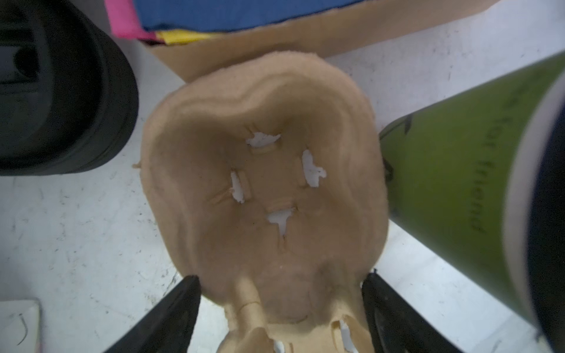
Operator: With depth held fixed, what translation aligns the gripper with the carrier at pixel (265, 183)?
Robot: I'd say 0.4 in left and 1.0 in up.
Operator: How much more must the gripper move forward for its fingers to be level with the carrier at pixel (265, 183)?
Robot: Roughly 1.9 in.
